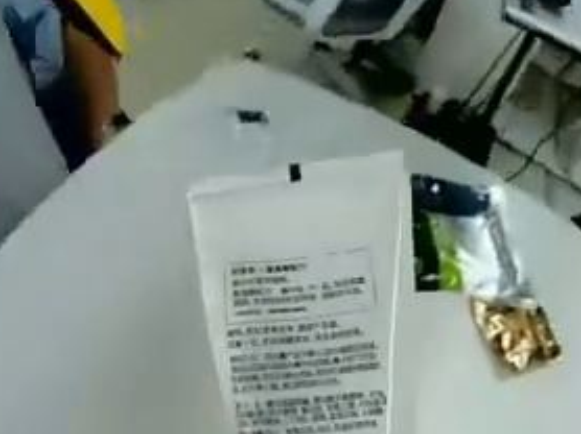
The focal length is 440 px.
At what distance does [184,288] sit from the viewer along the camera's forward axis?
24.7cm

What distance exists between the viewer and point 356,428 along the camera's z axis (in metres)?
0.09

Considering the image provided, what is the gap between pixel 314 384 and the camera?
0.09 metres

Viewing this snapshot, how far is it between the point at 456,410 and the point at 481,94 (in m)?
1.62

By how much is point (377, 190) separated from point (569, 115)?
2.18m

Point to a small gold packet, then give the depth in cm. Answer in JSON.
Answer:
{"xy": [513, 332], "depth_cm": 26.0}

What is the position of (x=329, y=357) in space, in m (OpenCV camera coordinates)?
(0.009, 0.032, 0.096)

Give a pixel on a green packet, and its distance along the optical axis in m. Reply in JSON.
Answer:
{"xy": [454, 238], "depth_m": 0.302}

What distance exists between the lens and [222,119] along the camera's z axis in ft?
1.15

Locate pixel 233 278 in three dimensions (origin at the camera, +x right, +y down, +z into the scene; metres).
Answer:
(-0.014, 0.014, 0.104)

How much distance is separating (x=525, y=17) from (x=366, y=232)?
38.5 centimetres

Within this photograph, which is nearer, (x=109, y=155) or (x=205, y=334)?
(x=205, y=334)

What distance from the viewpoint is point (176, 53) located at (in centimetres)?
177.3

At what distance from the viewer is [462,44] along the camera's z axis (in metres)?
1.53

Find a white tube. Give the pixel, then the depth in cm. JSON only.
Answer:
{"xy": [310, 389], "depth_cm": 9.4}

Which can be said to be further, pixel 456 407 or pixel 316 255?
pixel 456 407

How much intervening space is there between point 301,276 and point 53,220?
22.9 centimetres

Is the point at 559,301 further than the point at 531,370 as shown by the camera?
Yes

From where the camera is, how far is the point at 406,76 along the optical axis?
70.02 inches

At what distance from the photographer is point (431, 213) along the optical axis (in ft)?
1.03
